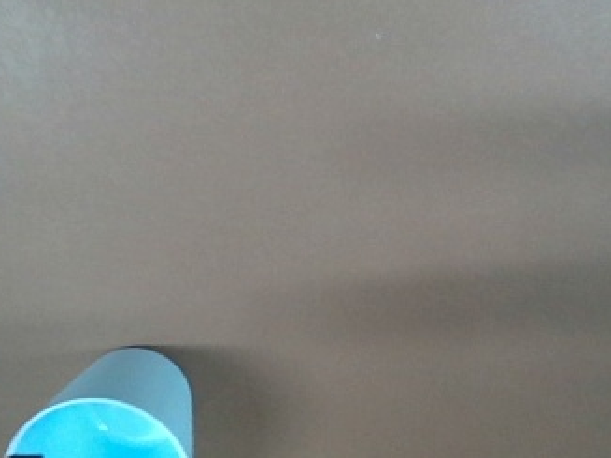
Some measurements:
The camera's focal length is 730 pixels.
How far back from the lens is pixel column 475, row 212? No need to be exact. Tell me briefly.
I'd estimate 36 cm.

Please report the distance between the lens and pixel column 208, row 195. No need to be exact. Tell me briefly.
I'd estimate 36 cm.

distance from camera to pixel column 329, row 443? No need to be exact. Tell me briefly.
About 39 cm from the camera.

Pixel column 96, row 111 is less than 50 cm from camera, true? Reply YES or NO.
YES

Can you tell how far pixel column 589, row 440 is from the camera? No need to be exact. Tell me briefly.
Its depth is about 39 cm.

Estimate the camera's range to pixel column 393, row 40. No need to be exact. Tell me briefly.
34 cm from the camera.

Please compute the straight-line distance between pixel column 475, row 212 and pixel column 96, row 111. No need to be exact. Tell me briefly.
Roughly 19 cm.

